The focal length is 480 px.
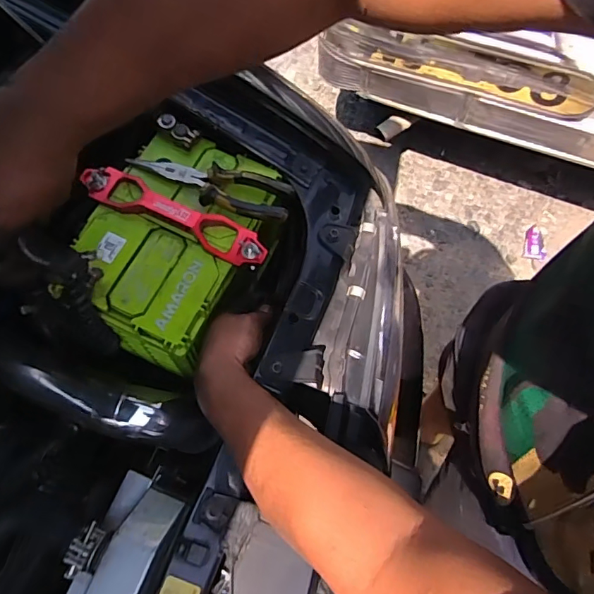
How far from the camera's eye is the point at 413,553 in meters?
0.304

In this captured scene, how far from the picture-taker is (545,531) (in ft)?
1.010

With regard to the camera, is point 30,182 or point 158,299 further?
point 158,299

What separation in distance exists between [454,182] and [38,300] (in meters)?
1.509

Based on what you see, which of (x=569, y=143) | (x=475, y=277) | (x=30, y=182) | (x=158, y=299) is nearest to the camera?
(x=30, y=182)

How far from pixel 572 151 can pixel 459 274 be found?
483mm

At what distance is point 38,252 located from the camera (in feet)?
1.431

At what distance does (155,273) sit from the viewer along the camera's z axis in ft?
1.719

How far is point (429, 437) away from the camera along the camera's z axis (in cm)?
137.1

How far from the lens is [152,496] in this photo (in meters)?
0.512

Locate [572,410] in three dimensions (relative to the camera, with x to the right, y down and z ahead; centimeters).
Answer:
(18.1, 7.5, 31.6)

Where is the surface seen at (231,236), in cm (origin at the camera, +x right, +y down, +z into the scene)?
(-7.5, -6.9, 54.9)

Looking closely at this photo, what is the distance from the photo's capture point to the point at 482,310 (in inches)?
22.66

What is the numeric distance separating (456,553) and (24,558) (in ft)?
1.649

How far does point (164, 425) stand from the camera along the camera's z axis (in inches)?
21.83

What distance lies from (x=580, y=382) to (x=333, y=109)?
65.91 inches

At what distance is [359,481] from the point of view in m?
0.361

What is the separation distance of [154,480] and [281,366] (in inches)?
7.62

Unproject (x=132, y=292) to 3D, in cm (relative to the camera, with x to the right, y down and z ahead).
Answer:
(-17.6, -0.5, 51.5)

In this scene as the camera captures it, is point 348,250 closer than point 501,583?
No

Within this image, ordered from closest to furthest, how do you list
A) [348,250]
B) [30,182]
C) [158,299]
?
1. [30,182]
2. [158,299]
3. [348,250]

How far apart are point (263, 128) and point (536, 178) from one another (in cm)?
154.6

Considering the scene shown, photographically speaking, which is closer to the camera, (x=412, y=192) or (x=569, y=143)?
(x=569, y=143)
